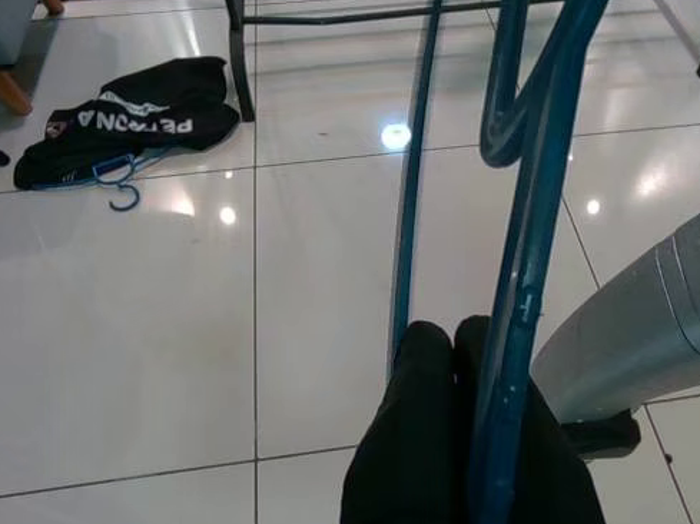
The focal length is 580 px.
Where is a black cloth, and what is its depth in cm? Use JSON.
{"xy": [166, 105], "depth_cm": 108.0}
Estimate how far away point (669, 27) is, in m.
1.402
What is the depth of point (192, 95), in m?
1.107
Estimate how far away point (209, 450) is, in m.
0.784
